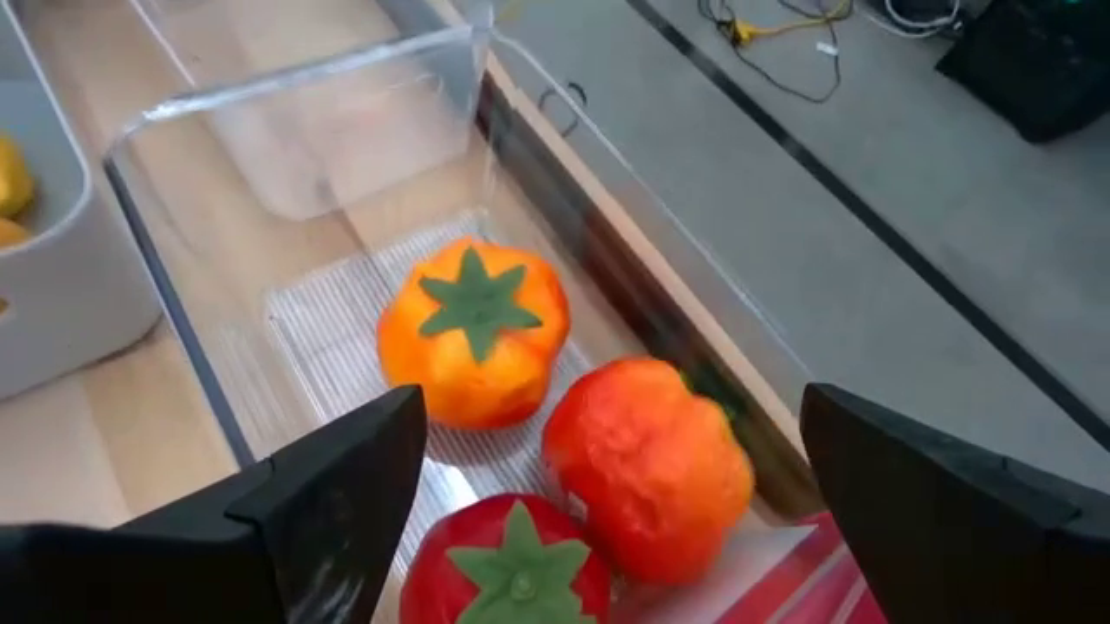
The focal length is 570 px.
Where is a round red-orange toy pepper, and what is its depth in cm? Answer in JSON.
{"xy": [476, 319], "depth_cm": 21.2}
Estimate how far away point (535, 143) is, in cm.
31.3
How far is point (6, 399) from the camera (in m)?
0.23
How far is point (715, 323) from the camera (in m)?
0.27
